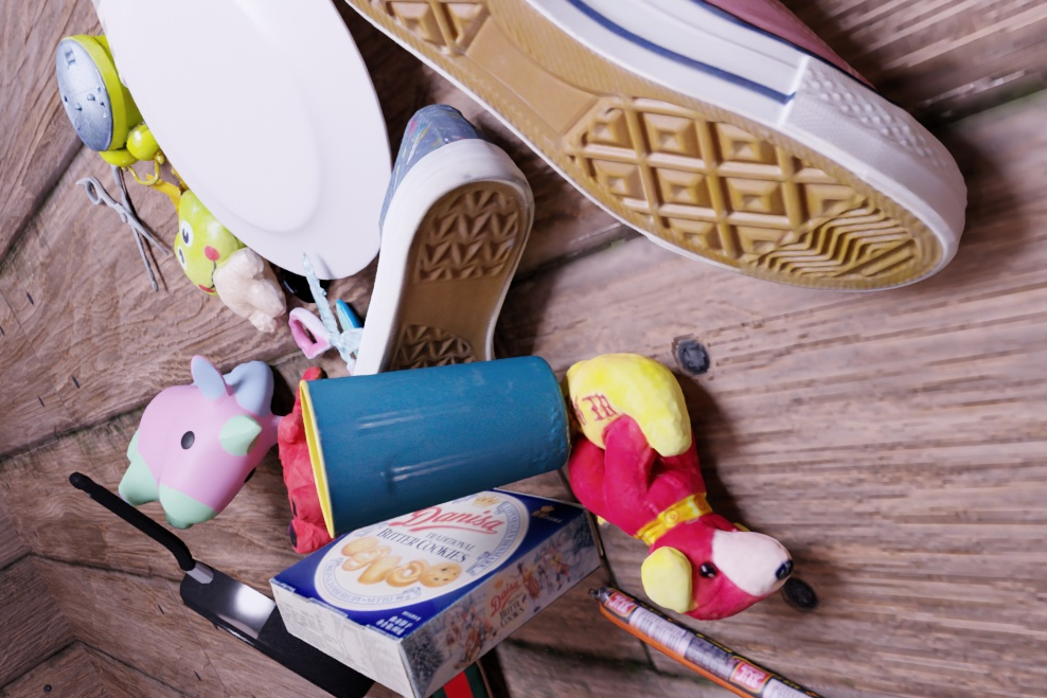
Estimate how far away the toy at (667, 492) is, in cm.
46.1
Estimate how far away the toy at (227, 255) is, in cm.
71.8
